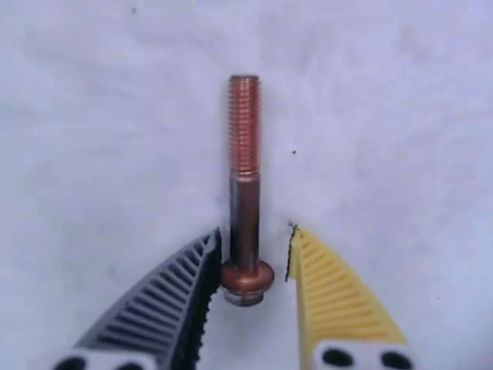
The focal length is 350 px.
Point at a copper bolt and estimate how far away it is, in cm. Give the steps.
Position in the image: (244, 186)
Edges: (247, 75), (247, 306)
Apparent size = 306 − 75 = 231 px
Actual size ≈ 7.9 cm
Depth = focal length × actual size ÷ apparent size = 350 × 7.9 ÷ 231 = 12.0 cm
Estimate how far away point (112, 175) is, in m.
0.12
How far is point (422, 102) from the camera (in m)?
0.12
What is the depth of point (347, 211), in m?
0.14
